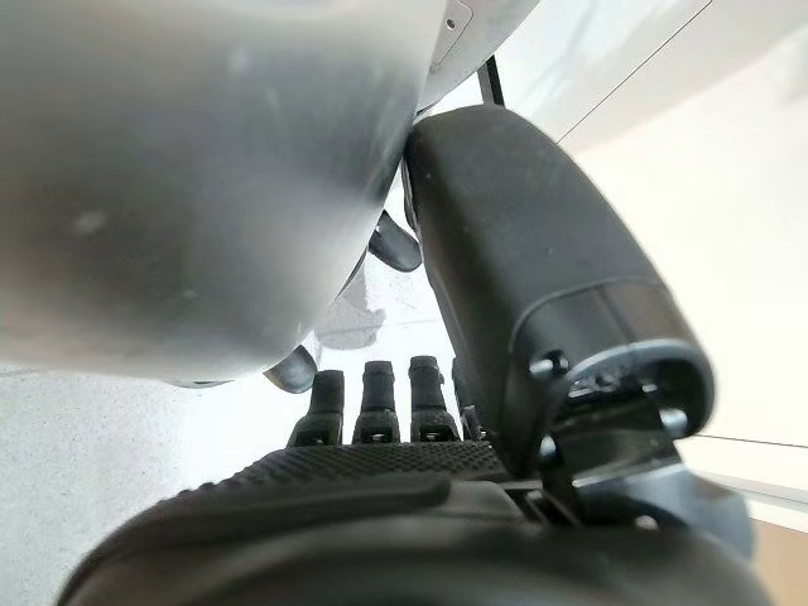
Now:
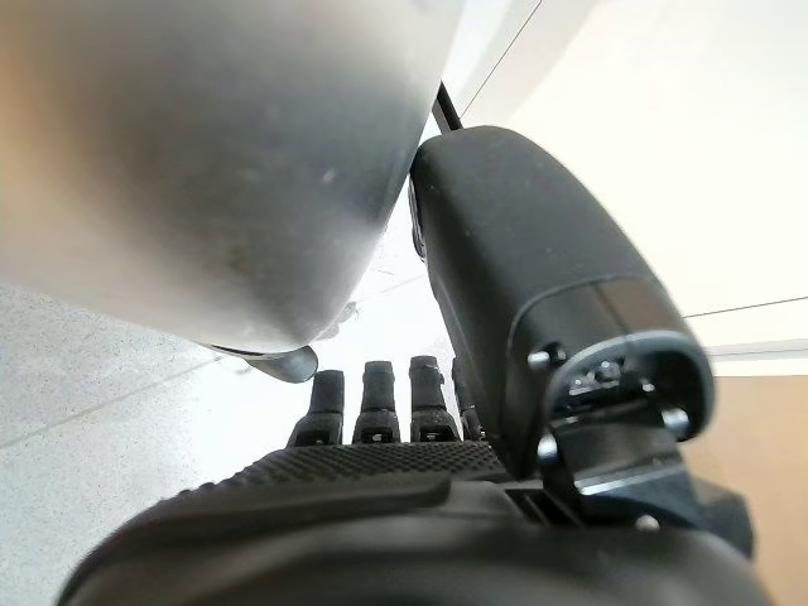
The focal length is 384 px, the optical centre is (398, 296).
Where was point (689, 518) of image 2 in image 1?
on the gripper
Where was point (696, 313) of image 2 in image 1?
[722, 434]
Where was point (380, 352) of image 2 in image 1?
hidden
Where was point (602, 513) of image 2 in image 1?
on the gripper
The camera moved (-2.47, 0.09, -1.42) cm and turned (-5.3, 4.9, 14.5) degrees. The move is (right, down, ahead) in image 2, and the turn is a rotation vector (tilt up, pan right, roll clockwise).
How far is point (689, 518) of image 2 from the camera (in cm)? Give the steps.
Match in image 1: it moves with the camera, so can't triangulate
Depth by eye ~ 4.7 cm
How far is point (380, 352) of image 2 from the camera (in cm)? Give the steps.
Match in image 1: hidden, so can't triangulate
Depth by eye ~ 71.0 cm
